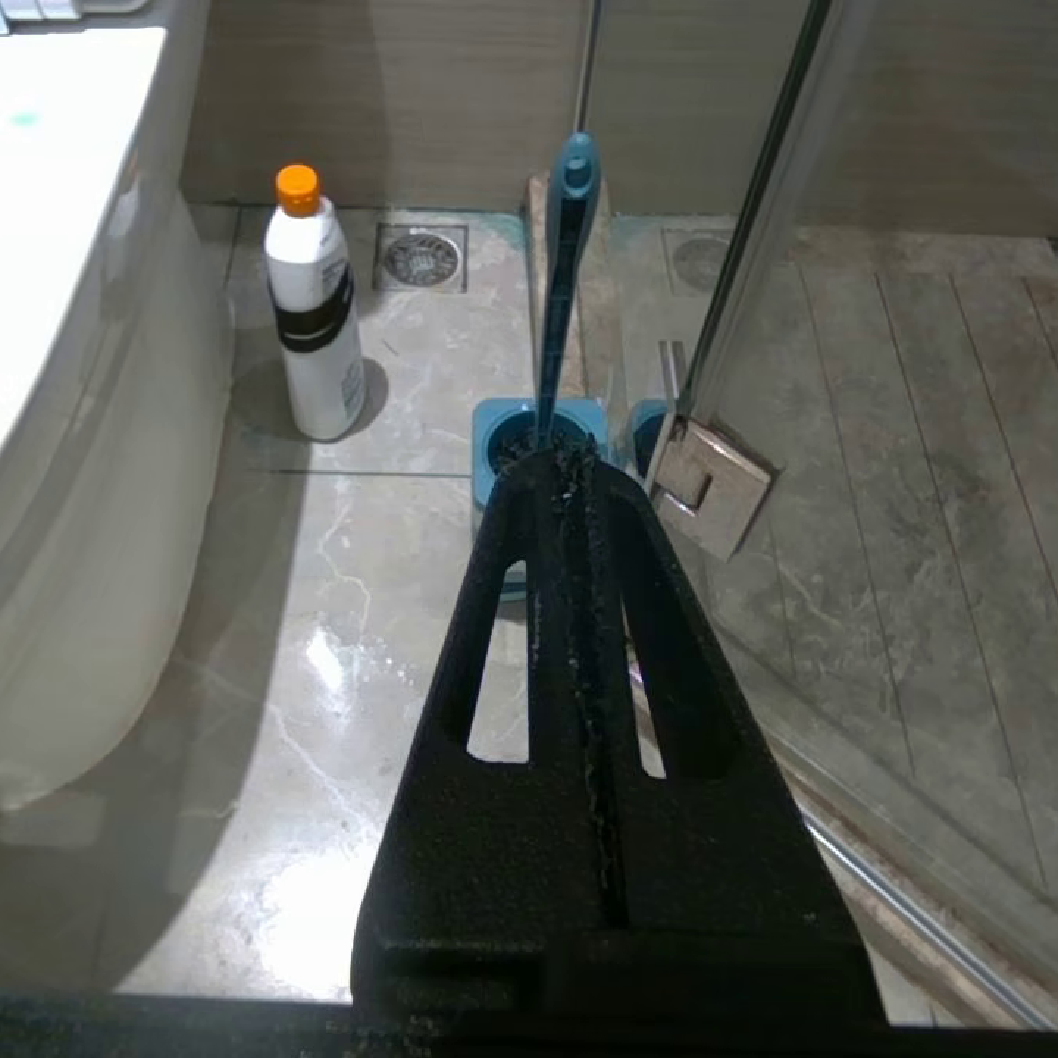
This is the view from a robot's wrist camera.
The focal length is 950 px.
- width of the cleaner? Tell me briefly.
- Just about 63 millimeters.
